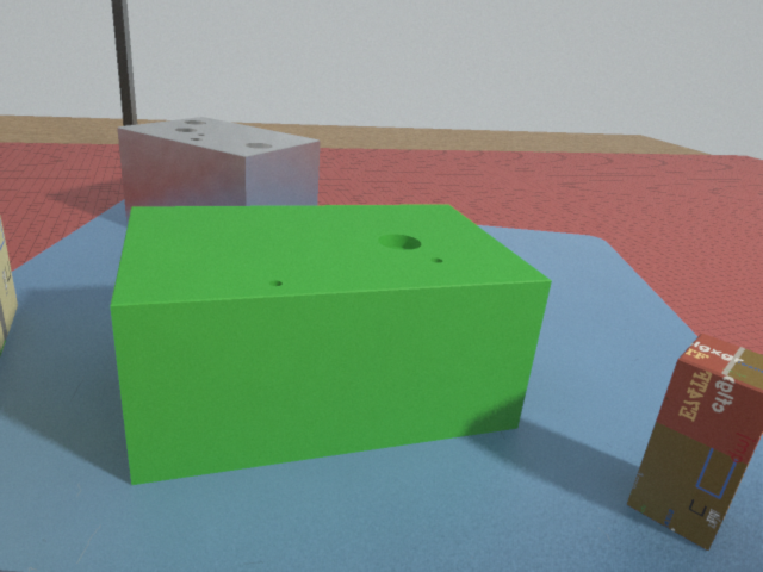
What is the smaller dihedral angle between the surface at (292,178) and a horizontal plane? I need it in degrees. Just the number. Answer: 90
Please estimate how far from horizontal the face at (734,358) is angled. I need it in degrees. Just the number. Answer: 0
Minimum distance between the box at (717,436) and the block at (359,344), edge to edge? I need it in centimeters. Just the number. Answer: 5.5
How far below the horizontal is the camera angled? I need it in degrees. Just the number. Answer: 24
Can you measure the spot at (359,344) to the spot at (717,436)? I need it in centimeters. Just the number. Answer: 12.9
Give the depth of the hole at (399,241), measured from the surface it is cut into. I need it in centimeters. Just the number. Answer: 0.6
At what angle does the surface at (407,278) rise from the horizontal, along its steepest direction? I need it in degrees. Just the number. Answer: 0
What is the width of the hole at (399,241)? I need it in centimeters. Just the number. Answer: 2.0
